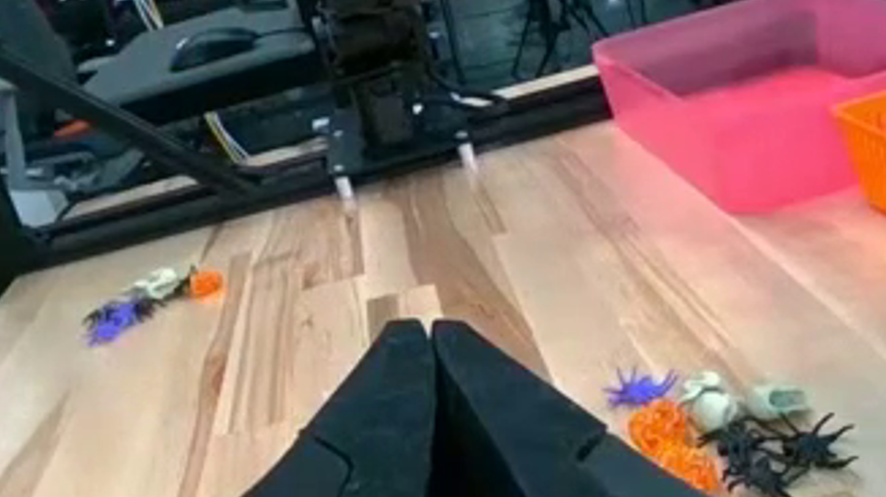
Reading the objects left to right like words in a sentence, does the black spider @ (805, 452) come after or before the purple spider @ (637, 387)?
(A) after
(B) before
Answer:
A
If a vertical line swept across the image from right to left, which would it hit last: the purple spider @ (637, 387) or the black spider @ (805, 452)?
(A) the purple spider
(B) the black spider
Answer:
A
